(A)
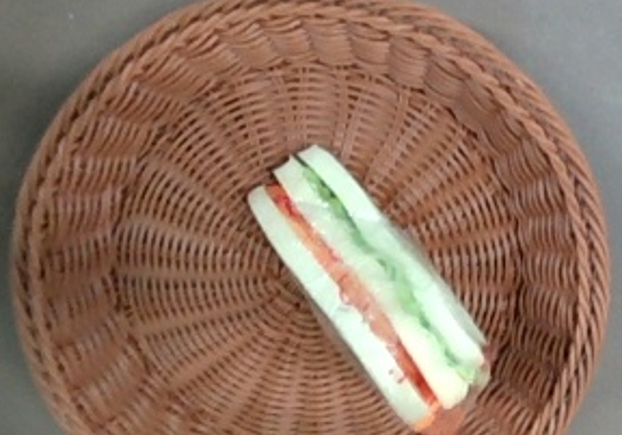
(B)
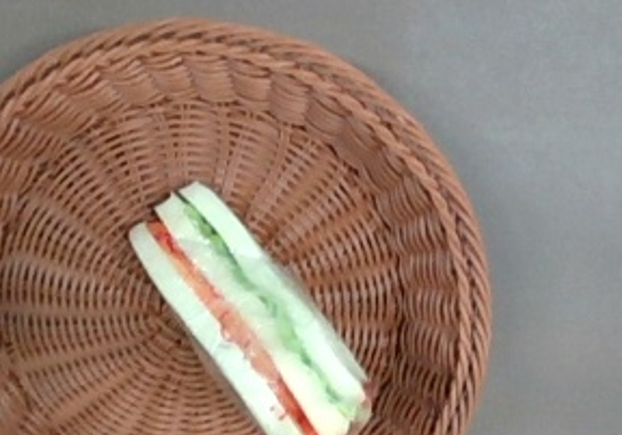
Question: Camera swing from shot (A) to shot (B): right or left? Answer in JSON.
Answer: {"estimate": "right"}

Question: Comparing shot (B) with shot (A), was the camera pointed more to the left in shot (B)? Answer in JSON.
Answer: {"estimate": "no"}

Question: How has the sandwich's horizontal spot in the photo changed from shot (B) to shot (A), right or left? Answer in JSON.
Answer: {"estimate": "right"}

